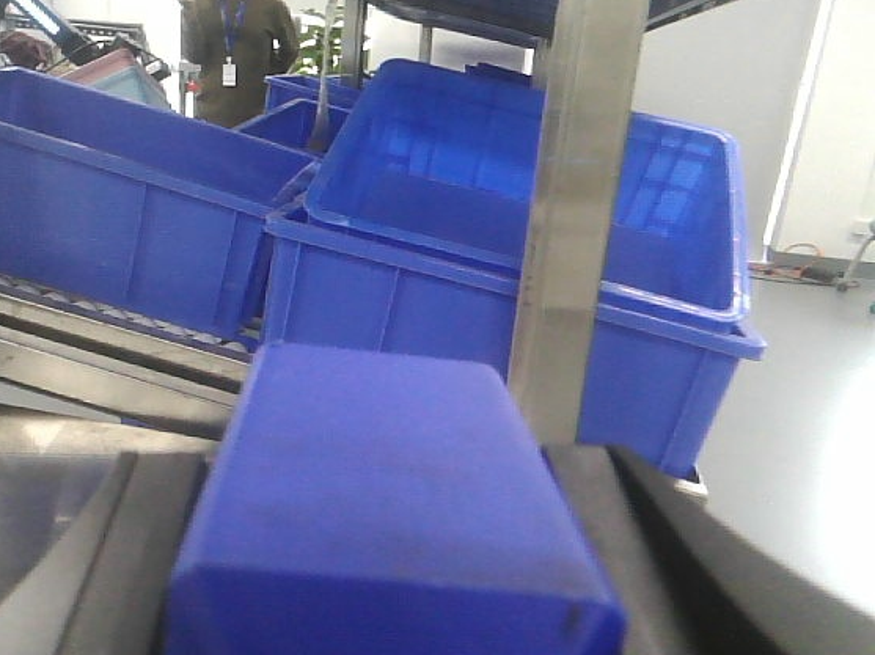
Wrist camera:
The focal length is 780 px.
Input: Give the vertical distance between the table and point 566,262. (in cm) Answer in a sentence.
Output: Relative to the table, the height of point 566,262 is 20.4 centimetres.
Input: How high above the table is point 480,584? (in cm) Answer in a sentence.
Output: Measured up from the table, point 480,584 is at 31.4 centimetres.
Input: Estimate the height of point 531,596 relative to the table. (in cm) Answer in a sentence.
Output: Measured up from the table, point 531,596 is at 31.4 centimetres.
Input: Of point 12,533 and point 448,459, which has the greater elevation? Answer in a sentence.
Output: The one that's higher is point 448,459.
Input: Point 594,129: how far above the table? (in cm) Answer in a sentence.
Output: Point 594,129 is 30.9 centimetres above the table.
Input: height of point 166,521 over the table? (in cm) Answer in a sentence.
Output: Relative to the table, the height of point 166,521 is 30.6 centimetres.
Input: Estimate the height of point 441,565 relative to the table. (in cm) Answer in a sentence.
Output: Measured up from the table, point 441,565 is at 31.4 centimetres.
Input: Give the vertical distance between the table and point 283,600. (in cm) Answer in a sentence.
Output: Measured up from the table, point 283,600 is at 31.1 centimetres.
